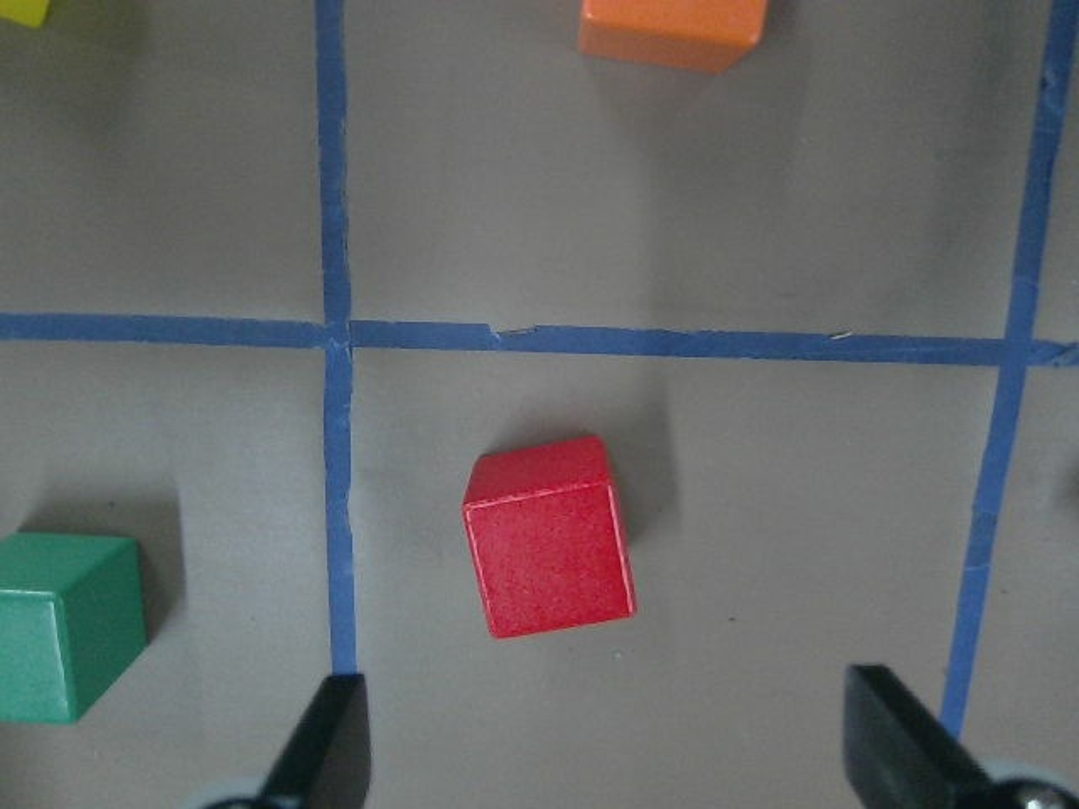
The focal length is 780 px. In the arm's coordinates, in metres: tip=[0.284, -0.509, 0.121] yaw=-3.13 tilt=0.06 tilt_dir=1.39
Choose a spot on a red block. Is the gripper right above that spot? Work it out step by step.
Red block: pixel (545, 530)
Going straight down, the gripper lands at: (584, 539)
Gap right in the image ≈ -0.013 m
Gap up in the image ≈ 0.003 m
Image right, in the arm's axes = (cos(yaw), sin(yaw)) = (cos(-3.13), sin(-3.13)) = (-1.000, -0.012)
Image up, in the arm's axes = (-sin(yaw), cos(yaw)) = (0.012, -1.000)
Move = gap right × image right + gap up × image up = -0.013 × (-1.000, -0.012) + 0.003 × (0.012, -1.000) = (0.013, -0.003) m
New position = tip + move = (0.284, -0.509) + (0.013, -0.003) = (0.297, -0.512) m
Distance to move = √(0.013² + (-0.003)²) = 0.013 m
Lined up (within 0.02 m)? 0.013 < 0.02, so yes
